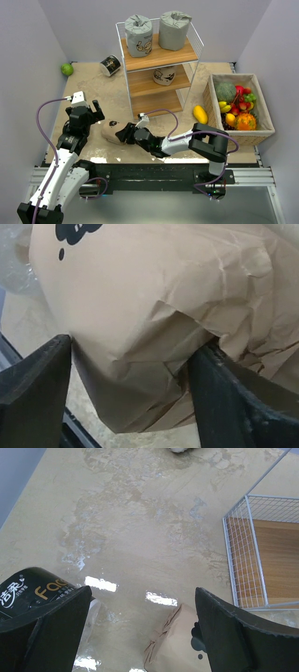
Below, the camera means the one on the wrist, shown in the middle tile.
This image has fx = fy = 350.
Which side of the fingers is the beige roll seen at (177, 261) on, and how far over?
Close to 16 millimeters to the right.
